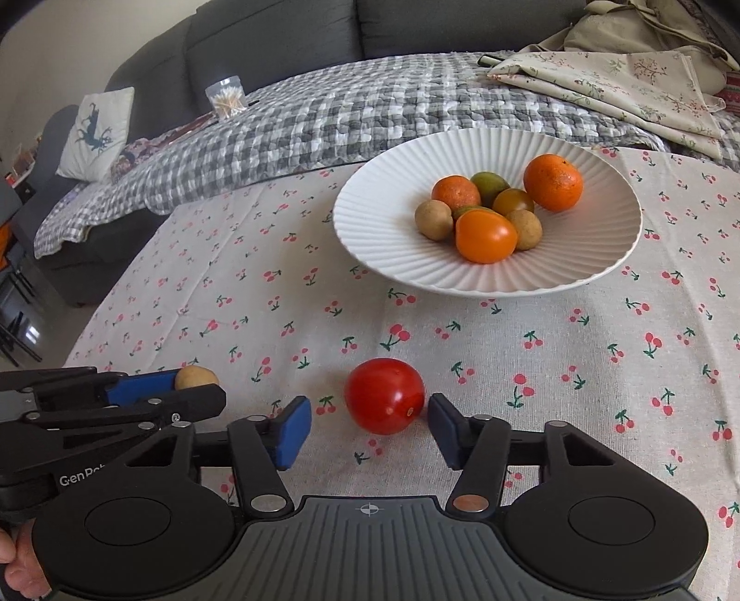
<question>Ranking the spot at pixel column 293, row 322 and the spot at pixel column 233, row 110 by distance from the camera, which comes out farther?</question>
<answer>spot at pixel column 233, row 110</answer>
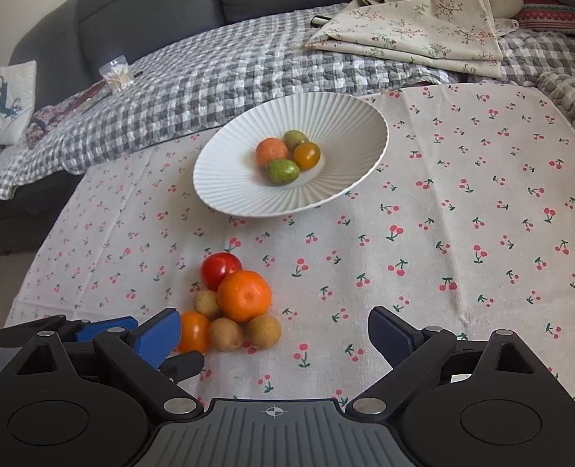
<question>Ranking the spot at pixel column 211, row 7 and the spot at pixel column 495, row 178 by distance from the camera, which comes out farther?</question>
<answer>spot at pixel column 211, row 7</answer>
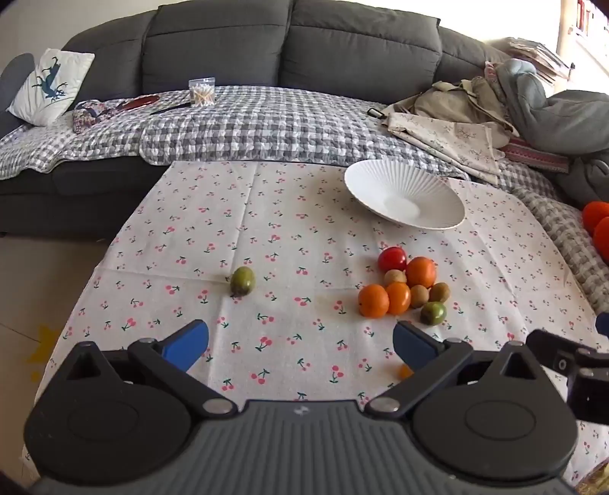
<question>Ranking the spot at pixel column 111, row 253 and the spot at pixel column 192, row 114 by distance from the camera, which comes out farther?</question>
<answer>spot at pixel column 192, row 114</answer>
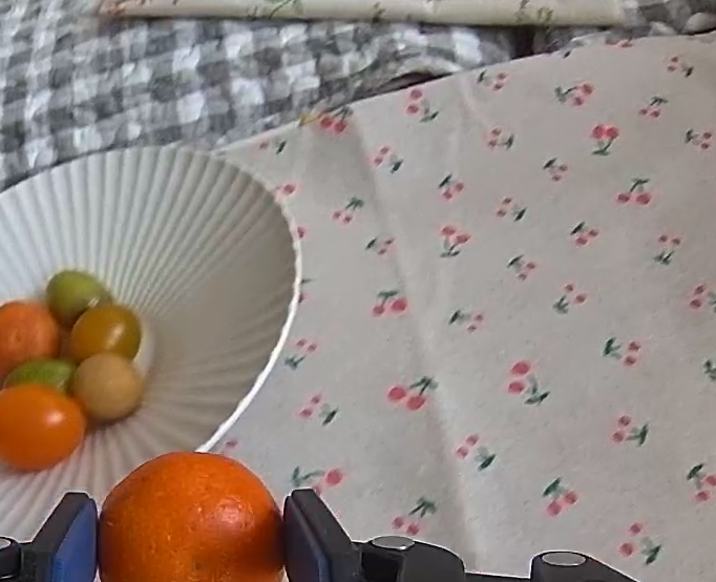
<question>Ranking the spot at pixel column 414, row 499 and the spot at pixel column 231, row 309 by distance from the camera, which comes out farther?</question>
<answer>spot at pixel column 231, row 309</answer>
